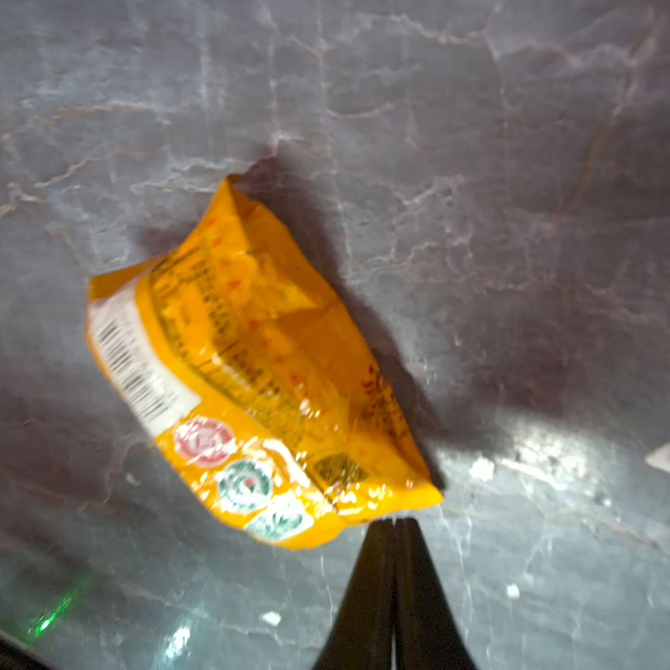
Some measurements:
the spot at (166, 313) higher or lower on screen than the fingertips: Higher.
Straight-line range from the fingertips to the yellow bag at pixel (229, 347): 6.1 centimeters.
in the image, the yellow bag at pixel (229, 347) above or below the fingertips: Above.
